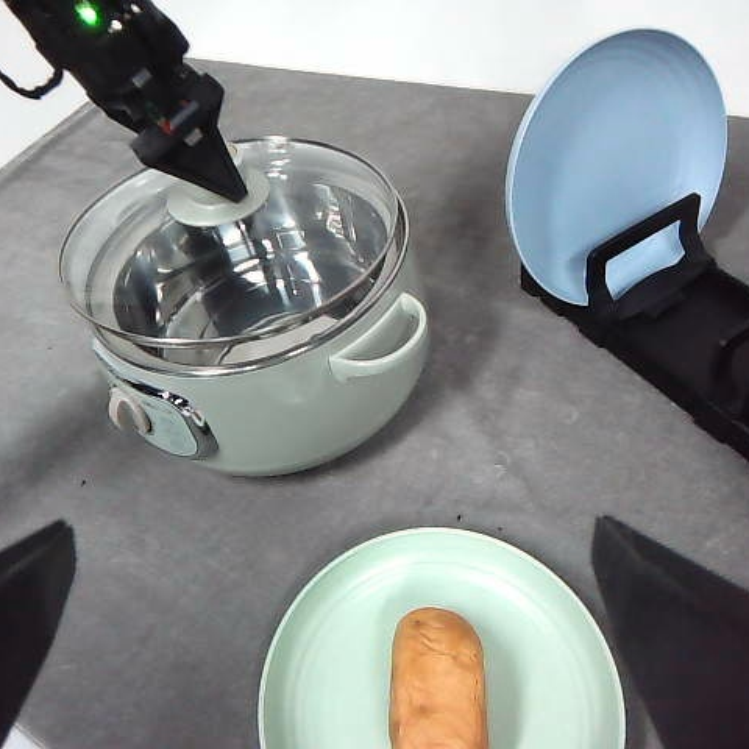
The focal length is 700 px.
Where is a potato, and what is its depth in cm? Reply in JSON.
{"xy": [436, 682], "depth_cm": 36.6}
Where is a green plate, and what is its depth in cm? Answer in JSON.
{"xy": [320, 657], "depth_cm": 43.2}
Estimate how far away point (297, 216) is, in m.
0.582
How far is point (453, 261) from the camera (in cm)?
65.6
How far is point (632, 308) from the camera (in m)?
0.551
